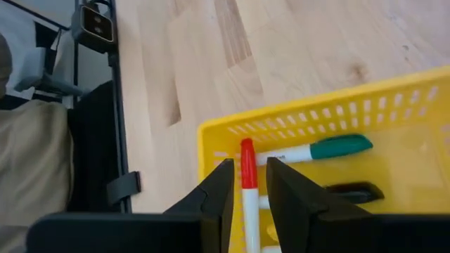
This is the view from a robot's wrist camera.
The gripper's vertical error to the marker near (250,195), expressed in its own frame, is 4.3 cm down.
The separation between the fingertips and the red cap measures 5.2 cm.
The forward offset of the marker near (250,195) from the gripper's fingertips along the gripper's axis is 3.4 cm.
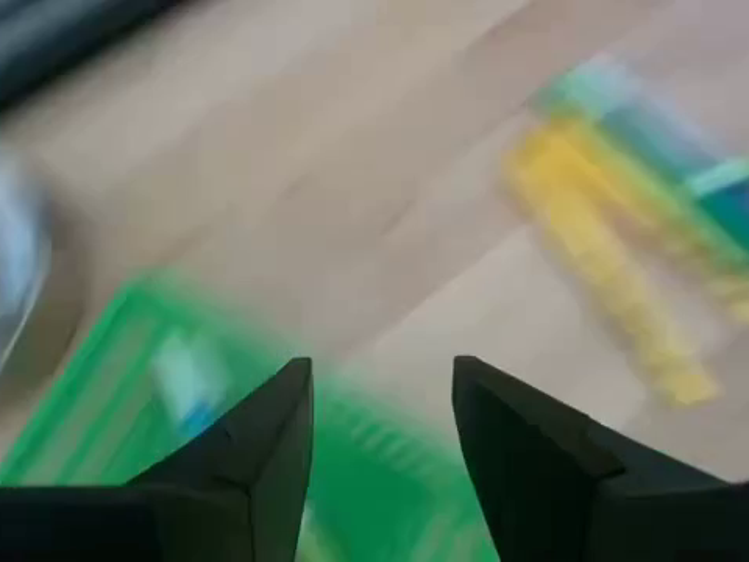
The gripper's vertical error to the yellow marker near (550,177), expressed in its own frame, is 2.1 cm up.
The forward offset of the yellow marker near (550,177) from the gripper's fingertips along the gripper's axis is 15.4 cm.
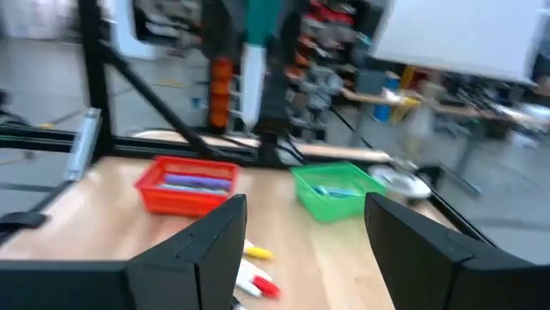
The gripper's vertical error to the red cap near (268,288), expressed in its own frame, is 21.6 cm down.
The forward offset of the red cap near (268,288) from the gripper's fingertips along the gripper's axis is 16.7 cm.
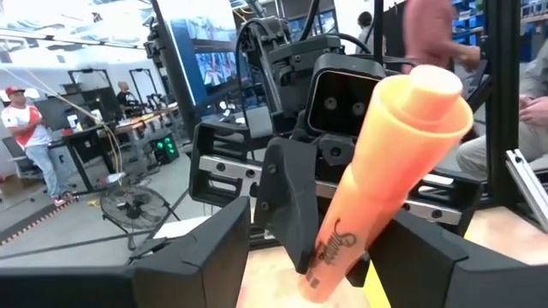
The gripper's vertical error to the chunky orange marker, expressed in its own frame, is 4.5 cm up.
